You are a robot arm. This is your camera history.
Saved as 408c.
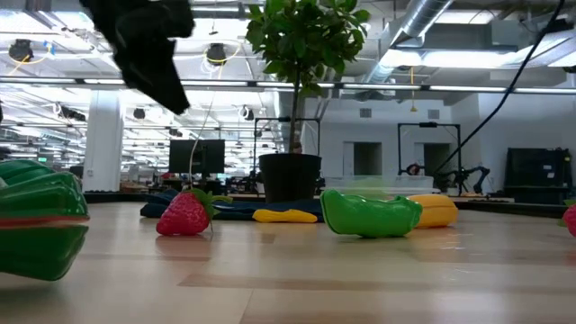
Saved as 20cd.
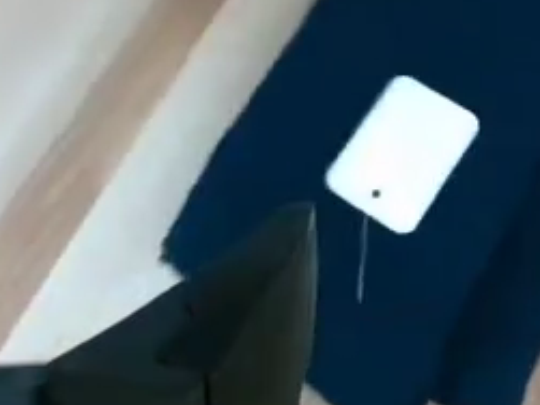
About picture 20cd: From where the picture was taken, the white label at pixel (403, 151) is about 24.3 cm away.
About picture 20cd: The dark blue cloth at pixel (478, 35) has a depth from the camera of 25.7 cm.
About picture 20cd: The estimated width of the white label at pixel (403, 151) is 3.5 cm.
